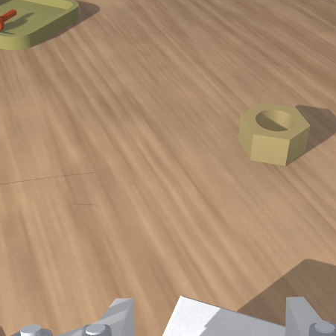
Q: Forward gap along the tool axis between gripper tips and the nut, in centimeters? Return JSON.
A: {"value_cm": 16.4}
Q: How far is the tray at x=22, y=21 from the end effector fingertips, in centimeters? Return JSON.
A: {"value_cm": 40.3}
Q: I'd like to know the vertical offset, gripper frame, from my fingers' line to the nut. I need it in centimeters. Return JSON. Count up as positive.
A: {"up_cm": 3.8}
